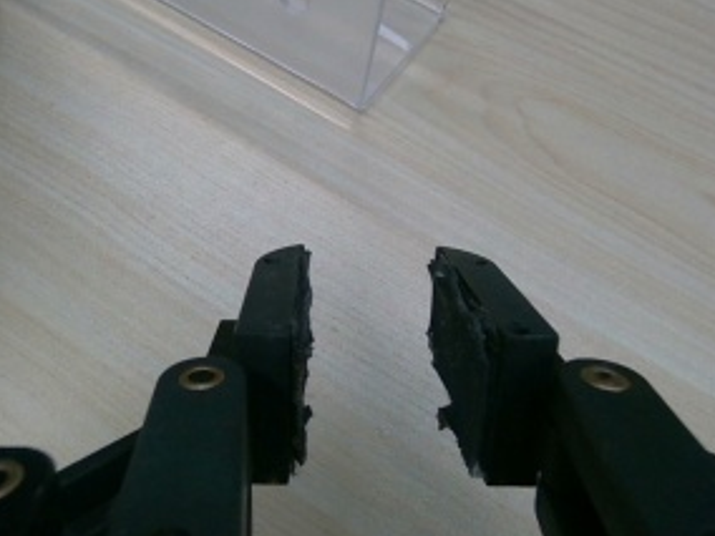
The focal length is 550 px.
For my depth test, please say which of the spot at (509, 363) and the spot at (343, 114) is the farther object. spot at (343, 114)
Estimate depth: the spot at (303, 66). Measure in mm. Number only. 184
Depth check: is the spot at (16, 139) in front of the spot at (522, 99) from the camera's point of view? Yes
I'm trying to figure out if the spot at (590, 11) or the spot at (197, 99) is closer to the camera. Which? spot at (197, 99)
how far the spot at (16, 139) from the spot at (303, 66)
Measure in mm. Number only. 95
